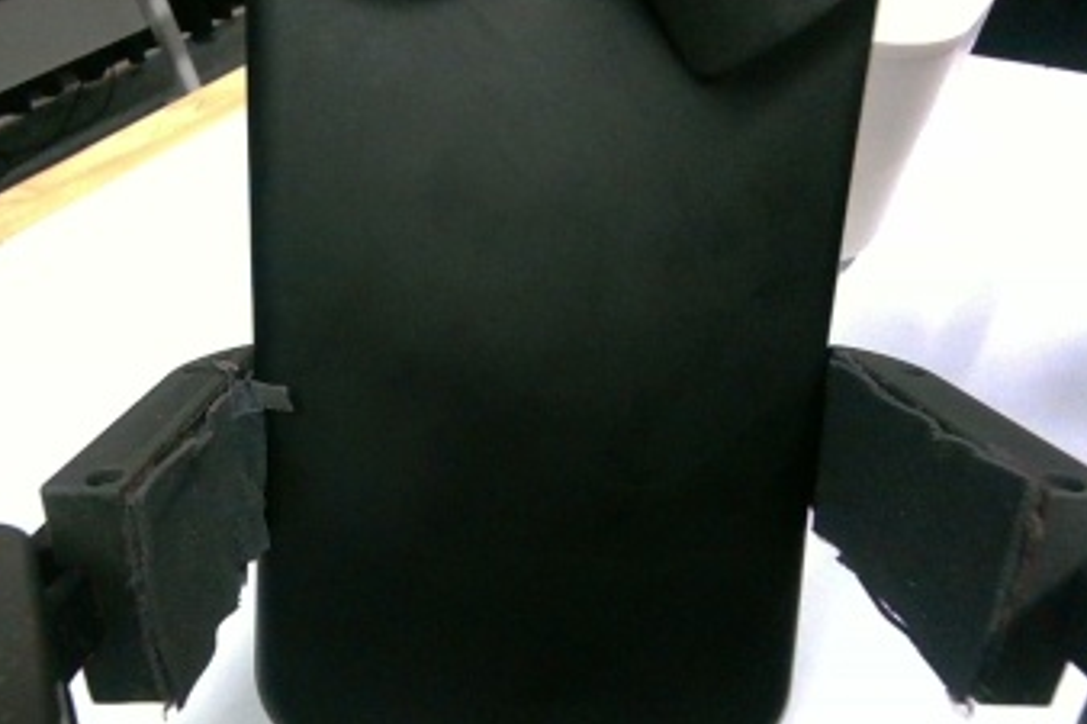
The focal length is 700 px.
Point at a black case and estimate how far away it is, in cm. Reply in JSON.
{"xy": [554, 149], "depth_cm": 8.2}
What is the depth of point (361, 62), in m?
0.08
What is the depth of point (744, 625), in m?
0.09
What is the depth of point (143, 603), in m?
0.07
